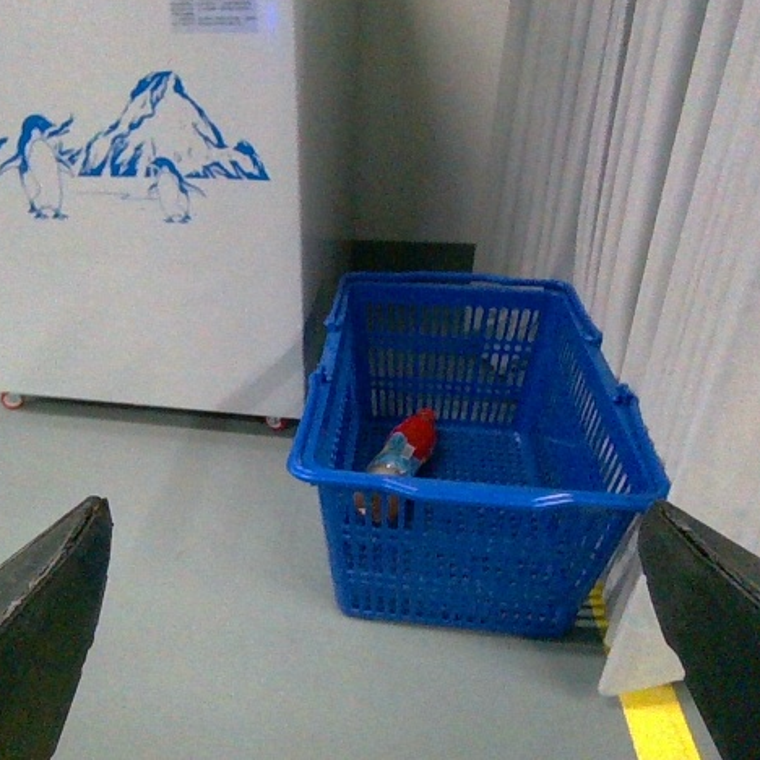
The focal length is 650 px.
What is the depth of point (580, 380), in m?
0.755
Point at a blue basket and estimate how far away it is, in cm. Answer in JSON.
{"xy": [499, 539], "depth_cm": 62.1}
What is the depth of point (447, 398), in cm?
97.8
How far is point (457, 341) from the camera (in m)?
0.935
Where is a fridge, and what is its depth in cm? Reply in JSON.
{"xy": [130, 146], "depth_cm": 75.6}
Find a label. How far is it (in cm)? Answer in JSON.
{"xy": [203, 5], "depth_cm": 66.9}
